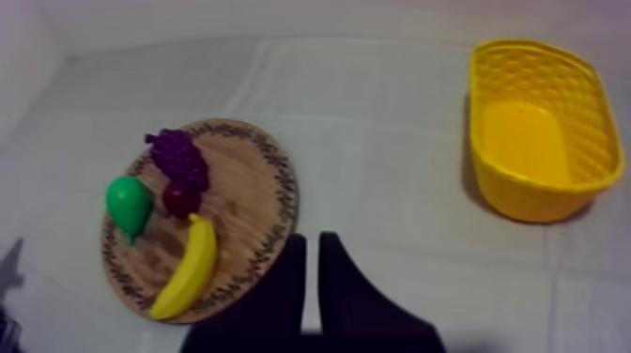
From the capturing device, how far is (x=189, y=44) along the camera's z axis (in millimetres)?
693

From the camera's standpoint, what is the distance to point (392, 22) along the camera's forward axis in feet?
1.85

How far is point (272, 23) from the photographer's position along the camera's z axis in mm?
627

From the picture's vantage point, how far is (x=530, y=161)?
41.7 centimetres

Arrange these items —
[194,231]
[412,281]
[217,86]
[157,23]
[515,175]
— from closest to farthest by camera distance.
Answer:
1. [515,175]
2. [412,281]
3. [194,231]
4. [217,86]
5. [157,23]

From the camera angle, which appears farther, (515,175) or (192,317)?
(192,317)

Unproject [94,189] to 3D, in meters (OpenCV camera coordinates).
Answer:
(-0.391, 0.020, 0.528)

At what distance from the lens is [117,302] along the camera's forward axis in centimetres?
41.1

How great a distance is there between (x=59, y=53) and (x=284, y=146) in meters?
0.84

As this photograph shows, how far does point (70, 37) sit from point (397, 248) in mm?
966

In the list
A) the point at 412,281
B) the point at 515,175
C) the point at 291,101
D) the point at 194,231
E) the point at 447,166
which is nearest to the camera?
the point at 515,175

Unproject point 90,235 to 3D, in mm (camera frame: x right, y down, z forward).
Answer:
(-366, 90, 478)

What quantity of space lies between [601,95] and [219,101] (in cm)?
55.8

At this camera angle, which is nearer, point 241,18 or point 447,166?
point 447,166

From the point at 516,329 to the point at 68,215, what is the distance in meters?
0.67

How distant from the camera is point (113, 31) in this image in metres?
0.72

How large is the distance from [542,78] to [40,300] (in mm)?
823

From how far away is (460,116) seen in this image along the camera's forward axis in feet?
1.56

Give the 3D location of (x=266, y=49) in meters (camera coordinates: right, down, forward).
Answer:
(-0.107, -0.231, 0.624)

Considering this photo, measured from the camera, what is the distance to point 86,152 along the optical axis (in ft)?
1.91

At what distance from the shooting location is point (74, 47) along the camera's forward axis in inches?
30.96

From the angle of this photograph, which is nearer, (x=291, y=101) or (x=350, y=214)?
(x=350, y=214)

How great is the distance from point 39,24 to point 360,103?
91.7cm
